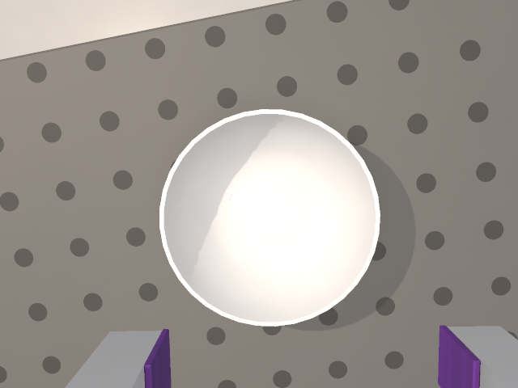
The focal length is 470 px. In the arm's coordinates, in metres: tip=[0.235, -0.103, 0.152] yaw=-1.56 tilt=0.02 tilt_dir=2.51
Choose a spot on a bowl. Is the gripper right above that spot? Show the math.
Bowl: pixel (269, 217)
Going straight down, the gripper lands at: (279, 210)
Error right in the picture ≈ -0.007 m
Error up in the picture ≈ -0.006 m
Picture right, in the arm's axes = (cos(yaw), sin(yaw)) = (cos(-1.56), sin(-1.56)) = (0.011, -1.000)
Picture up, in the arm's axes = (-sin(yaw), cos(yaw)) = (1.000, 0.011)
Move = error right × picture right + error up × picture up = -0.007 × (0.011, -1.000) + (-0.006) × (1.000, 0.011) = (-0.006, 0.007) m
Target = tip + move = (0.235, -0.103) + (-0.006, 0.007) = (0.229, -0.096) m
Length of the move = √((-0.006)² + 0.007²) = 0.009 m
Lined up (within 0.02 m)? 0.009 < 0.02, so yes
